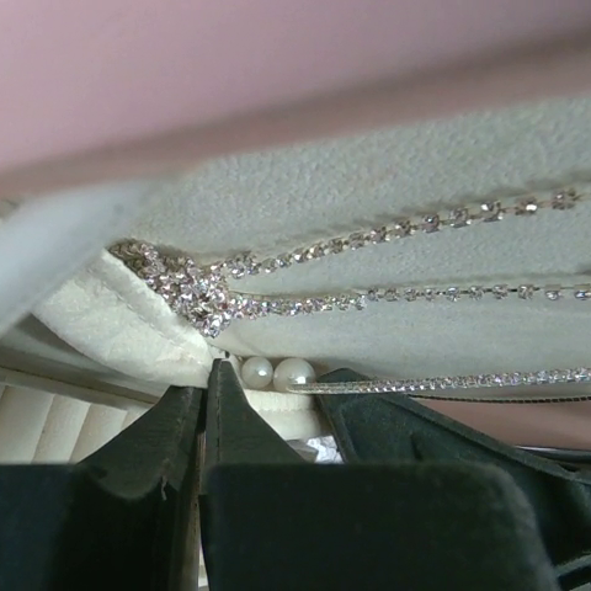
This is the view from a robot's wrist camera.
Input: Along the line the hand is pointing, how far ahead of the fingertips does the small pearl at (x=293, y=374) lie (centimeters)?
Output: 0.8 centimeters
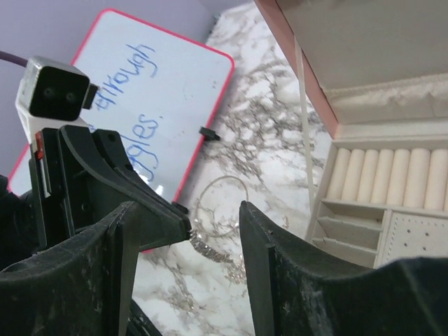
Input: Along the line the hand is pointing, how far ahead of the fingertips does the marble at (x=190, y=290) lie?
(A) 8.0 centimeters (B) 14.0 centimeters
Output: (A)
